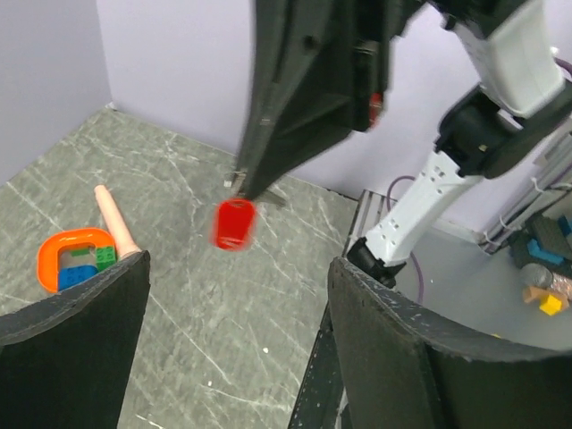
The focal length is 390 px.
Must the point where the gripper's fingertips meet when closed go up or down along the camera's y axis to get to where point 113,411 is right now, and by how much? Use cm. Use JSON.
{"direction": "down", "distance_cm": 4.1}

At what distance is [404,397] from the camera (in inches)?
3.02

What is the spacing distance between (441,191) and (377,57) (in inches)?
14.31

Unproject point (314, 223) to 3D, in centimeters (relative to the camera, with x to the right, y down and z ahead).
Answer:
(6.0, 2.1, 85.6)

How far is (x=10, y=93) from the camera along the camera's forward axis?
0.701 m

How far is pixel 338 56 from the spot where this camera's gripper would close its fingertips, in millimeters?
124

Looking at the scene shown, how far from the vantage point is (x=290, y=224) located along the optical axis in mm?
842

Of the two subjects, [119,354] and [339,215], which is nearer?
[119,354]

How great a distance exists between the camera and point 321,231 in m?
0.847

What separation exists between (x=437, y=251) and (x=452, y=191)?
1.239 ft

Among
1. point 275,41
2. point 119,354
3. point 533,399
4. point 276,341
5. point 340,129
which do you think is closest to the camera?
point 533,399

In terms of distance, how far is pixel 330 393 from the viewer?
0.620 meters

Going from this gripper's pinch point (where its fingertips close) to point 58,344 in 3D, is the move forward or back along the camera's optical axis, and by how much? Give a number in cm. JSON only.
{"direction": "back", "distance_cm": 7.1}

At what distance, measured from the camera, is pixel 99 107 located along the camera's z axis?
3.190 feet

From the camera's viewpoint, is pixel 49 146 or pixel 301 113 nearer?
pixel 301 113

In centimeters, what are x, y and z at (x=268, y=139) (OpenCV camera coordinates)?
(-0.9, -3.8, 19.7)

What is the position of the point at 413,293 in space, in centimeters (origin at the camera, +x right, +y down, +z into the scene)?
(24.9, 15.6, 78.1)

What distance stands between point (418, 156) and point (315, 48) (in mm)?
715

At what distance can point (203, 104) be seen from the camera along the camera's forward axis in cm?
92.5

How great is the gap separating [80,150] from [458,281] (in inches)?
34.76

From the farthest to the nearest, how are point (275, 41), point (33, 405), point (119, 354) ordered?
point (275, 41)
point (119, 354)
point (33, 405)

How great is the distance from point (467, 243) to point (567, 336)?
24.9 centimetres

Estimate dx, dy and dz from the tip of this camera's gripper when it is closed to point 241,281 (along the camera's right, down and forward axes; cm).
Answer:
(-6.6, 10.9, 57.5)

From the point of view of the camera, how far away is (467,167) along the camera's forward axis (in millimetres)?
495

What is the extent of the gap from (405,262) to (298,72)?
1.673ft

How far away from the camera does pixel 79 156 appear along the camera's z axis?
0.850m

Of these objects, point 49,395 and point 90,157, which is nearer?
point 49,395
